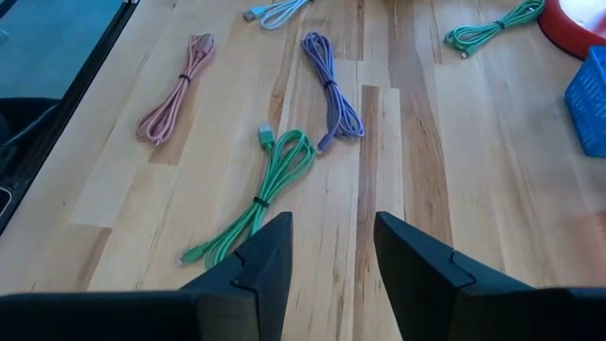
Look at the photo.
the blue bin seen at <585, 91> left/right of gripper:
right
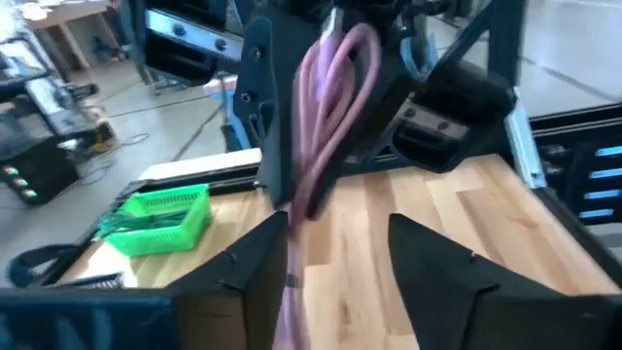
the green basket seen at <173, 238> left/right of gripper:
left
